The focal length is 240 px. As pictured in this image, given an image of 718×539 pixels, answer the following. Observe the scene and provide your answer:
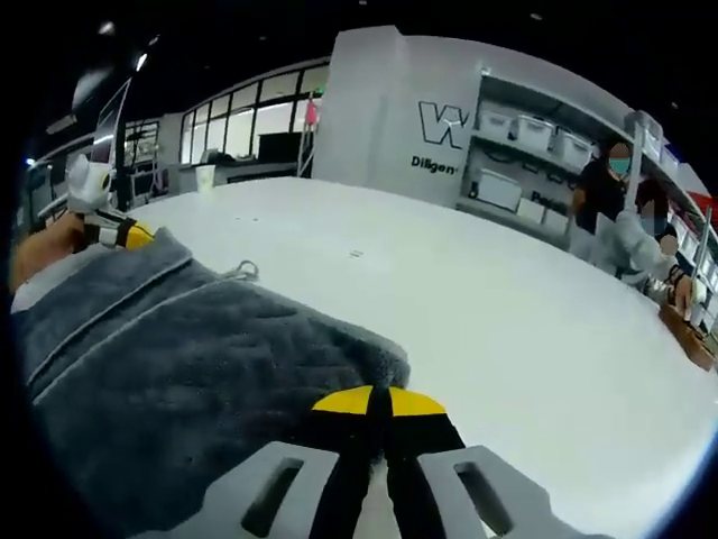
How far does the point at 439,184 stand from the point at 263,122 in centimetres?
332.0

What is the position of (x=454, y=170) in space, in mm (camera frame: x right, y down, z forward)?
(830, -1097, 2104)

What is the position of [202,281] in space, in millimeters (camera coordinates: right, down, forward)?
(-154, 2, 175)

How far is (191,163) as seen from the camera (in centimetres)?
410.9

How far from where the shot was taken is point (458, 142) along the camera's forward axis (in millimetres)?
1974

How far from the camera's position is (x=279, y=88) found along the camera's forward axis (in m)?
2.830

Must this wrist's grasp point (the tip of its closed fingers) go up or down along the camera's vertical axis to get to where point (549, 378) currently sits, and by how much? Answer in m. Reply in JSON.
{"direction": "down", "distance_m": 0.024}

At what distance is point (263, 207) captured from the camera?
450 mm

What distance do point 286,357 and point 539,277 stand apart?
39.1cm

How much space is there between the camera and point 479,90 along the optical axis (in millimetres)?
1567

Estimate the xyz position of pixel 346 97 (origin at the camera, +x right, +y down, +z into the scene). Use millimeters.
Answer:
(-288, -2016, 2048)

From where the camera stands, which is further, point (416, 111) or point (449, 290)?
point (416, 111)

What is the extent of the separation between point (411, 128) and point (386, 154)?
39.3 cm

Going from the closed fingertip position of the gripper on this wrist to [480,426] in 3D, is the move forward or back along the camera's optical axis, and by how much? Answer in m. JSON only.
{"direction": "back", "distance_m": 0.021}

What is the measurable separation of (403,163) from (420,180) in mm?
252

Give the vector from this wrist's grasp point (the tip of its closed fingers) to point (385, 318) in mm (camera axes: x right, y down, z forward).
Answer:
(-1, -25, 59)

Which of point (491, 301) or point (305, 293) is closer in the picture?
point (305, 293)

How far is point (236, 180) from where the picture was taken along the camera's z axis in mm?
1811

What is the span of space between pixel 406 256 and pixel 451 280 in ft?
0.227

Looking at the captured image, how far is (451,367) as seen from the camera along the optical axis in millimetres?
147

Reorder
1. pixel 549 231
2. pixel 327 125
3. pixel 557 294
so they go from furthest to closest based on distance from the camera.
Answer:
pixel 327 125
pixel 549 231
pixel 557 294

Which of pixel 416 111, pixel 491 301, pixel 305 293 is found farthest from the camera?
pixel 416 111

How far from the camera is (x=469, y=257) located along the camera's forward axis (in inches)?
13.61

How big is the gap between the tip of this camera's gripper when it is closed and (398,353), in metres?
0.015

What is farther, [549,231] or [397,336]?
[549,231]

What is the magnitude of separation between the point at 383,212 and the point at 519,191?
1.736 m

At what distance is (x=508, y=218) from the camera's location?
1675 millimetres
